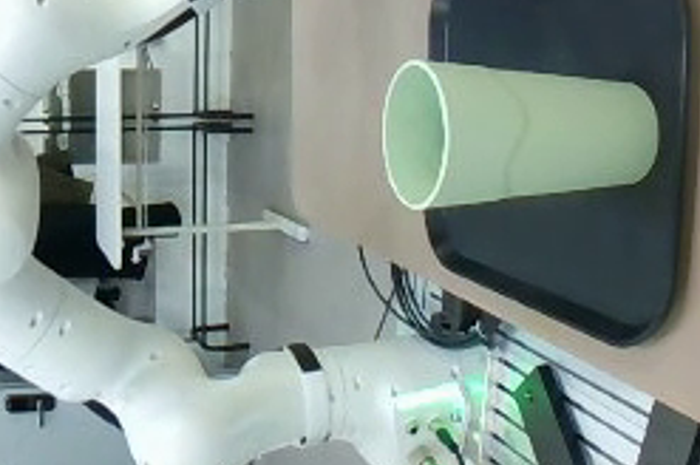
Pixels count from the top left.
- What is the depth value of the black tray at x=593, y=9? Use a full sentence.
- The black tray at x=593, y=9 is at a depth of 66.0 cm.
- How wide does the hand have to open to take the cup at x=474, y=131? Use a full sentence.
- The cup at x=474, y=131 has a width of 7.2 cm.
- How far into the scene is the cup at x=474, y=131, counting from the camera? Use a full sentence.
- The camera is separated from the cup at x=474, y=131 by 55.0 cm.
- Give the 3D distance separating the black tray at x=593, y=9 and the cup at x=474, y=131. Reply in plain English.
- Straight-line distance, the black tray at x=593, y=9 to the cup at x=474, y=131: 18.4 cm.
